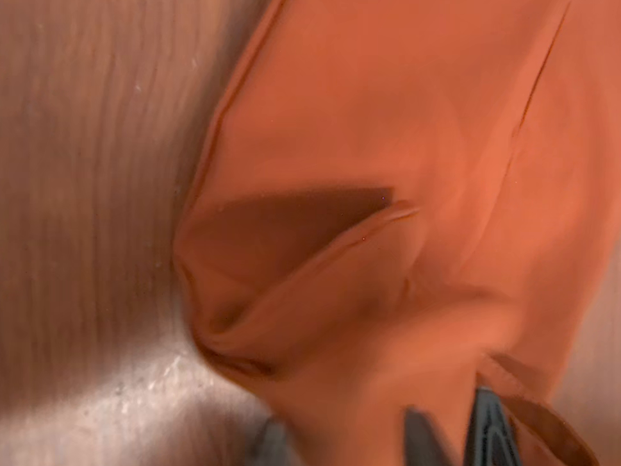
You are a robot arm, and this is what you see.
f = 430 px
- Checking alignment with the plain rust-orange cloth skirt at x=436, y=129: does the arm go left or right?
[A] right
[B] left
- [A] right
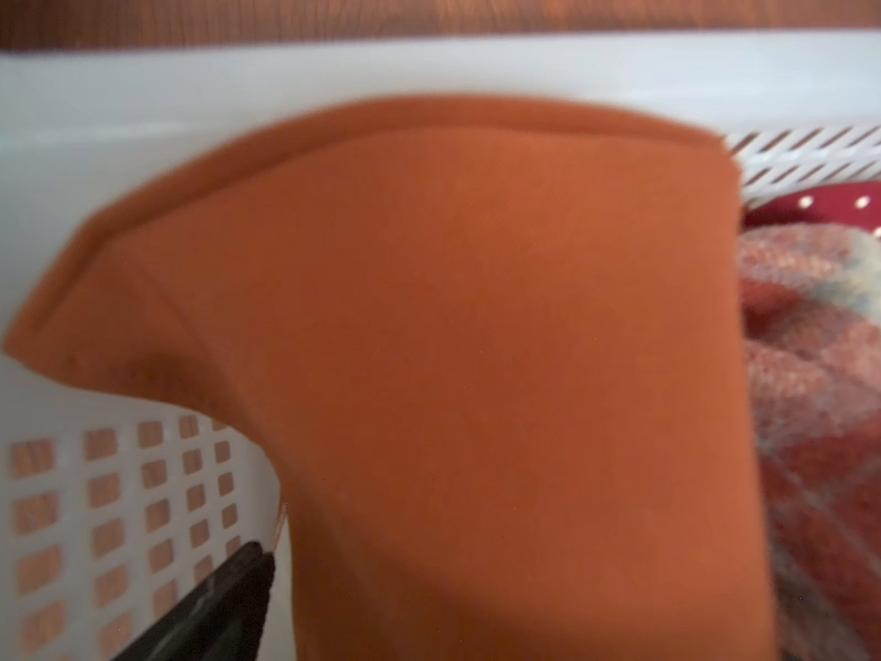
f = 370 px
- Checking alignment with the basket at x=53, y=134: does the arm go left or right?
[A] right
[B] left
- [B] left
